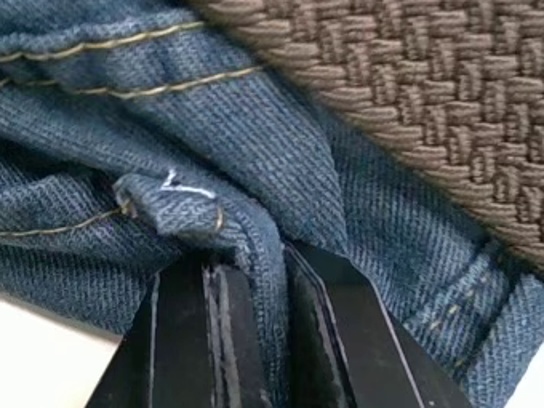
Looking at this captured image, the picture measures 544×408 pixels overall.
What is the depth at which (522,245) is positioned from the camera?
9.3cm

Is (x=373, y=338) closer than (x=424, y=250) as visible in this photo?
Yes

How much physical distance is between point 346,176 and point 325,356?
0.111 ft

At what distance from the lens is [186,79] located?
7.7 centimetres

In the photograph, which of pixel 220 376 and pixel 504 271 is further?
pixel 504 271

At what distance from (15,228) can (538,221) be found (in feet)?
0.241

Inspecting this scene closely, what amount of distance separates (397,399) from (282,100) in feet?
0.129

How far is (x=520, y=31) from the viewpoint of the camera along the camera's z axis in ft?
0.269

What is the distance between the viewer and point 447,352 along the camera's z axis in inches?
3.96

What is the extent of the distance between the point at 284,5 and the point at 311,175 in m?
0.022

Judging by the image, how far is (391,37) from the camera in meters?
0.080

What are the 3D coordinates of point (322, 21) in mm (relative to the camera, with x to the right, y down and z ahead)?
(6, -22, 78)

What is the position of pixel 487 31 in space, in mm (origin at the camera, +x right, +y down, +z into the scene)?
(27, -21, 81)

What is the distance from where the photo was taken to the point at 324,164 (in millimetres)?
86

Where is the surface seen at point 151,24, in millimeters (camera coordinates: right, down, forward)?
(-14, -21, 73)

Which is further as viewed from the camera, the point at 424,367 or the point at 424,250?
the point at 424,250

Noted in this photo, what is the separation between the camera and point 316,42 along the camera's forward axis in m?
0.079

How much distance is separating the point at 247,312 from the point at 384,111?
0.105 feet

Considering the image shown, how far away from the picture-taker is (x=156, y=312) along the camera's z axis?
0.071m

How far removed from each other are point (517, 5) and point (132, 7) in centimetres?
4.7

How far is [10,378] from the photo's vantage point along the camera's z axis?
92 millimetres
